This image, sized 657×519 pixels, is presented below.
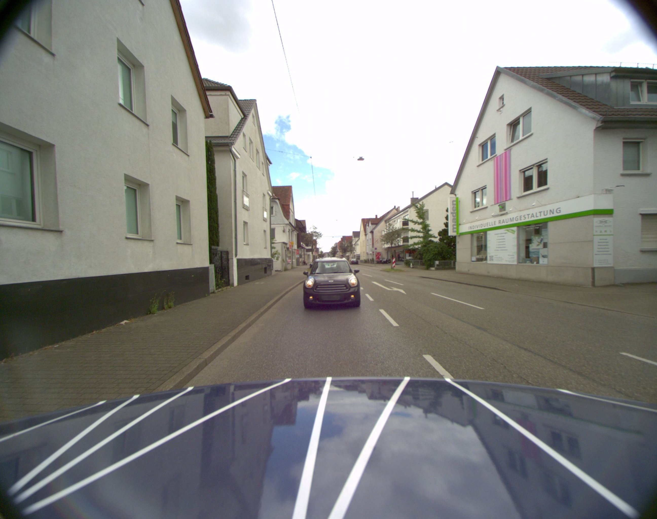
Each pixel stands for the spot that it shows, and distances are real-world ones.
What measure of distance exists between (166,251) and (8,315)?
141 inches

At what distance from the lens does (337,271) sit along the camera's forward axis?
10088mm

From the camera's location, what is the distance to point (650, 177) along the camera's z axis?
373 inches

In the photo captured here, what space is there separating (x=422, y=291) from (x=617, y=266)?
7736 millimetres

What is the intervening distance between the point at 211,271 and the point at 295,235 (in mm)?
27837

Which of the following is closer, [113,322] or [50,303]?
[50,303]

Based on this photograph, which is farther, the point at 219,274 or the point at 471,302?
the point at 219,274

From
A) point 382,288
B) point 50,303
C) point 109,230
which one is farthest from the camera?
point 382,288

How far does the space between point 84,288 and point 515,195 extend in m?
18.2

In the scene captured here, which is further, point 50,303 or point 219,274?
point 219,274

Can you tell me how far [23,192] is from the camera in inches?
153

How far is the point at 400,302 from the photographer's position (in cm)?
823

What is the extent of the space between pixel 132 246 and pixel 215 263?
6267mm

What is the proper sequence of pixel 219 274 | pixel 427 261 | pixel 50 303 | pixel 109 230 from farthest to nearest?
1. pixel 427 261
2. pixel 219 274
3. pixel 109 230
4. pixel 50 303

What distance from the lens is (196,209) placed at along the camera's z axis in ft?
27.2

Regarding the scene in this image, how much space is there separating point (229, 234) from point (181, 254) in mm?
4457

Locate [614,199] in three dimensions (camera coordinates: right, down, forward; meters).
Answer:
(11.60, -2.56, 9.41)

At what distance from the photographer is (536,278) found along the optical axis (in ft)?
39.3

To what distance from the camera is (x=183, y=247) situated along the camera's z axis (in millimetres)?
7858

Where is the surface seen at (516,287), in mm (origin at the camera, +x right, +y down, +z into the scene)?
(9039, 1215, 11171)

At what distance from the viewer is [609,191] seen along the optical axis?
30.8 ft

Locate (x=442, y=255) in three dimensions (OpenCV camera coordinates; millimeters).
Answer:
(11590, -673, 23668)

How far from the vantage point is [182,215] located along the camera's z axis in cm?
783
